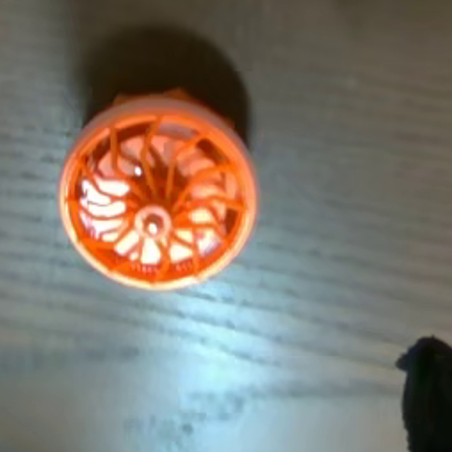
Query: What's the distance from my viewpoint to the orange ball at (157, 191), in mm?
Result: Looks like 143mm.
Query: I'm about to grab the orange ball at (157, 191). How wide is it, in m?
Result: About 0.049m.
